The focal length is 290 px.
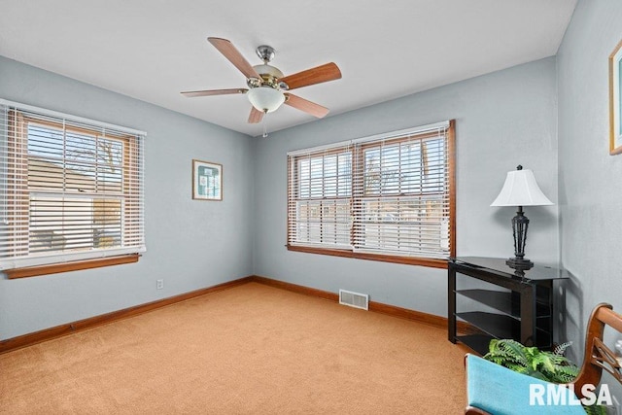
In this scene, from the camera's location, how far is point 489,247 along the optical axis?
9.03ft

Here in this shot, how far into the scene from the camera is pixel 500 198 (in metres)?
2.35

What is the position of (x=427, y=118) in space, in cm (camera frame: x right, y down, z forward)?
(127, -98, 315)

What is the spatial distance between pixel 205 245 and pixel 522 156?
392 cm

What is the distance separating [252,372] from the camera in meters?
2.16

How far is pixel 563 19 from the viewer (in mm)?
2004

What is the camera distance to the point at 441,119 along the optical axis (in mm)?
3047

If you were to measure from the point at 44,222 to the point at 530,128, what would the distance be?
4.55m

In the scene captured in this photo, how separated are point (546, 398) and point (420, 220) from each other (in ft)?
6.94

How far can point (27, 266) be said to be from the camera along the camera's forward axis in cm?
260

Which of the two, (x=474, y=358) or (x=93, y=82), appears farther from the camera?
(x=93, y=82)

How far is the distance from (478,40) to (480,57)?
0.30m

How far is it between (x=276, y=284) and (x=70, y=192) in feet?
9.39

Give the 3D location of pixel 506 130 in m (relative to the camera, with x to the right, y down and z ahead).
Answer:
(1.81, -0.71, 2.66)

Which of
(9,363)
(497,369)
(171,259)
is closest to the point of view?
(497,369)

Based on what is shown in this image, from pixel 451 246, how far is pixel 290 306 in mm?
2046

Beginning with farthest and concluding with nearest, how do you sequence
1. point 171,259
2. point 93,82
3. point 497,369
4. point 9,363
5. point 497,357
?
1. point 171,259
2. point 93,82
3. point 9,363
4. point 497,357
5. point 497,369

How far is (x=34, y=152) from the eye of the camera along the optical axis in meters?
2.66

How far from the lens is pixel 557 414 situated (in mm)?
1112

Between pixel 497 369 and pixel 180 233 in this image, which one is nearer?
pixel 497 369

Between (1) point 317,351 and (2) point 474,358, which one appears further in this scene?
(1) point 317,351

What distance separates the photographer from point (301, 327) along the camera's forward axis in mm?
3020

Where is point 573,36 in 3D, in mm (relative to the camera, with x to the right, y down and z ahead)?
(1785, -1161, 1951)
